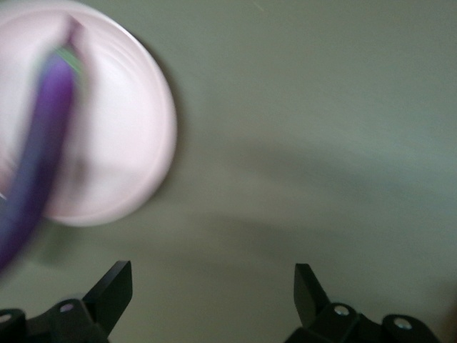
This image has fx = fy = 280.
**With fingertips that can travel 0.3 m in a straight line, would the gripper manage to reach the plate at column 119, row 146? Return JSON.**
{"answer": true}

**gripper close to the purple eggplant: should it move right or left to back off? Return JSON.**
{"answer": "right"}

